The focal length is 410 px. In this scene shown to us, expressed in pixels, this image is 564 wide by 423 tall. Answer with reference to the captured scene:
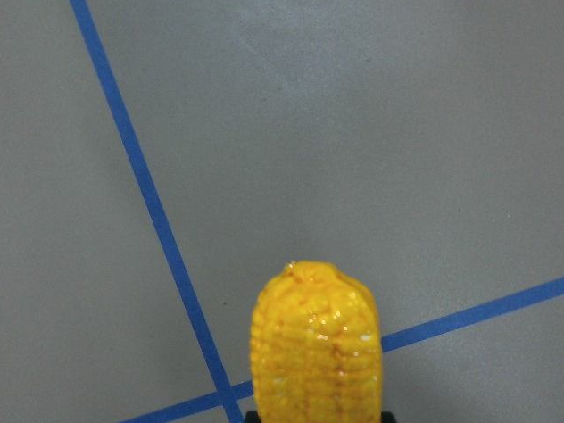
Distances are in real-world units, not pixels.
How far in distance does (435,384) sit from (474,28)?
0.22 metres

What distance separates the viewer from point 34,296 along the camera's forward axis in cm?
28.3

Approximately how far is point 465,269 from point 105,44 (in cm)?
26.8

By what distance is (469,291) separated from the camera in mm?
253

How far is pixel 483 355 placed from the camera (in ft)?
0.84

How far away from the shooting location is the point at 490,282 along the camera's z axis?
251mm

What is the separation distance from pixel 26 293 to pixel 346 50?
267 millimetres

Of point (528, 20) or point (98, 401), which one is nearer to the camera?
point (528, 20)

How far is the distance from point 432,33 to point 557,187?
0.12 m

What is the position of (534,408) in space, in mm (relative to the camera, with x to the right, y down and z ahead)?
(157, 122, 255)

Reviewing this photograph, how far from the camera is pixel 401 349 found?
0.26m

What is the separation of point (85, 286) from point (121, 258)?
0.108 ft

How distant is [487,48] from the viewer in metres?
0.24

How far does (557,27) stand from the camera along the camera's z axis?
0.24m

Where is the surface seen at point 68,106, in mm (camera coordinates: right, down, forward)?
(-140, -69, 269)

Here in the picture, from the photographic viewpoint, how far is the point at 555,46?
0.24m

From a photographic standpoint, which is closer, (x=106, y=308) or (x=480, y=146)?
(x=480, y=146)

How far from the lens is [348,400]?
0.13 metres

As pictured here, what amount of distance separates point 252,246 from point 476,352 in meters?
0.15

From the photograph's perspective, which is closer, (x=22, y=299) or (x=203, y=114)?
(x=203, y=114)

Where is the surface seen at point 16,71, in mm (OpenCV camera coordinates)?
(-176, -92, 271)
